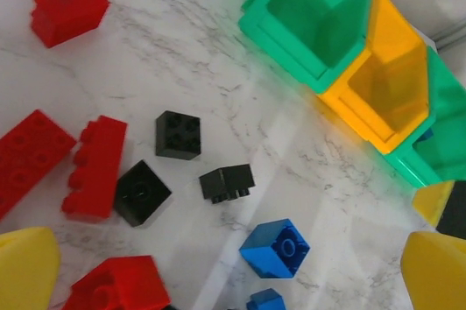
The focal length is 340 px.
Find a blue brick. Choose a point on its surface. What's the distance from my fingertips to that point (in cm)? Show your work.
Where the fingertips would meet: at (230, 247), depth ≈ 9.5 cm
Blue brick: at (275, 249), depth ≈ 26.2 cm
Forward = object depth - fingertip depth = 26.2 - 9.5 = 16.7 cm
Right of the fingertips ≈ 3.6 cm
Down from the fingertips ≈ 5.4 cm
Total distance = sqrt(forward^2 + right^2 + down^2) = sqrt(16.7^2 + 3.6^2 + 5.4^2) = 17.9 cm
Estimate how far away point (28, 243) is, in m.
0.08
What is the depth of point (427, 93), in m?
0.42
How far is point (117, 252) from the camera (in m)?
0.23
